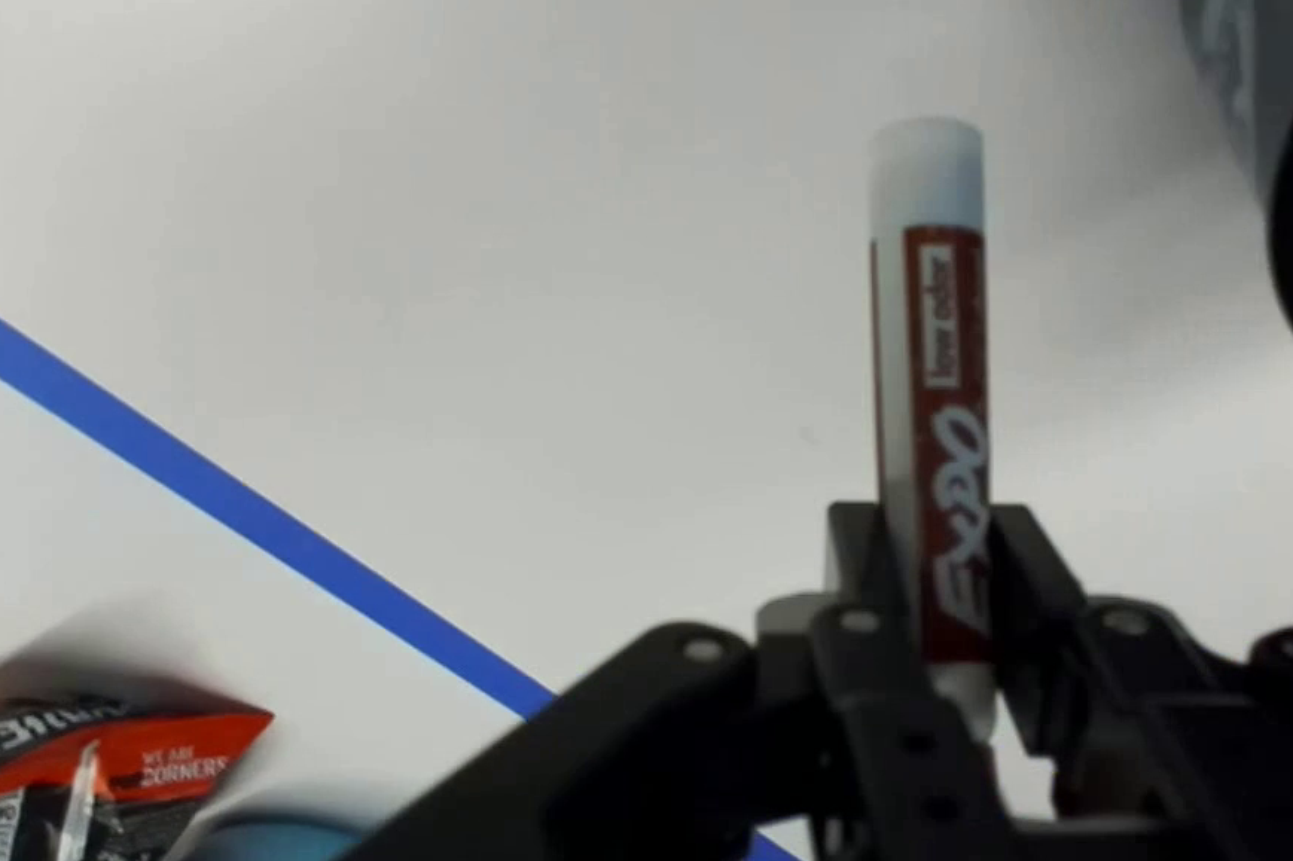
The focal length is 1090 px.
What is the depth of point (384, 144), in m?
0.267
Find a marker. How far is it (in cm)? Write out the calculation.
Position in the image: (927, 150)
Opposite edges: (878, 431), (987, 428)
Size in the image = √((987 − 878)² + (431 − 428)²) = 109 px
Actual size ≈ 1.5 cm
Distance = focal length × actual size / size in the image = 1090 × 1.5 / 109 = 15.0 cm
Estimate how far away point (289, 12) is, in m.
0.245
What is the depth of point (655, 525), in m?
0.356
